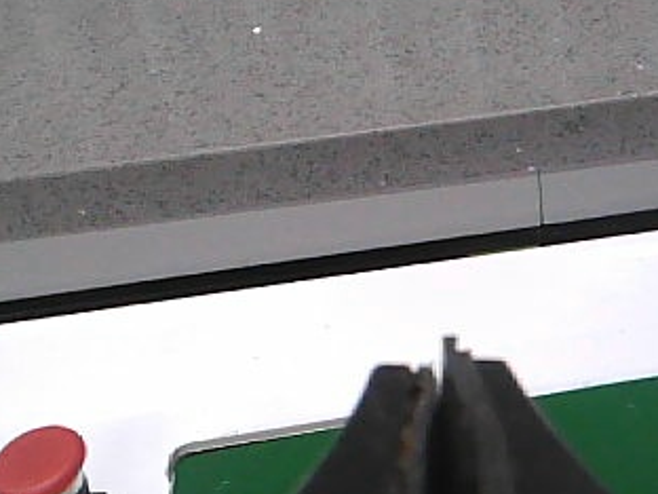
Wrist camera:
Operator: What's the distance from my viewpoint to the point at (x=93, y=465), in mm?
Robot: Estimated at 539 mm.
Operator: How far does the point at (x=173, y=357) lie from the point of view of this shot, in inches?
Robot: That's 23.2 in.
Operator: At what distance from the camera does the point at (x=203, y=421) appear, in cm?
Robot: About 54.8 cm from the camera.
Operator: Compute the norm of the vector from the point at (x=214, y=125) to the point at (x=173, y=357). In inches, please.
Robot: Approximately 5.2 in.
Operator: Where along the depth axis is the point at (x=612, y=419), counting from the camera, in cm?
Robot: I'd estimate 40.7 cm.
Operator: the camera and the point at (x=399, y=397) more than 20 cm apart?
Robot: No.
